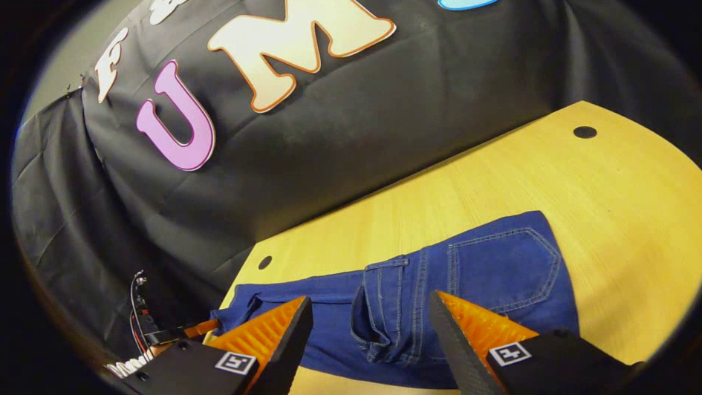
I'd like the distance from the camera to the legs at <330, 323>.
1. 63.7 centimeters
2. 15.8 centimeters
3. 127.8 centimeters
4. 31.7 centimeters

4

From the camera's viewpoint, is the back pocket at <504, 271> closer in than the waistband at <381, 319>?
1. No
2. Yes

2

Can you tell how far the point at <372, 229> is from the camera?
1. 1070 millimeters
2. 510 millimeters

2

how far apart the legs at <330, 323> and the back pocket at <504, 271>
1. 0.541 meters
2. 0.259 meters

2

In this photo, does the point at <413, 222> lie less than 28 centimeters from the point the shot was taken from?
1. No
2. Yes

1

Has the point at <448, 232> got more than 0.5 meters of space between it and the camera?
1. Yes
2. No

2

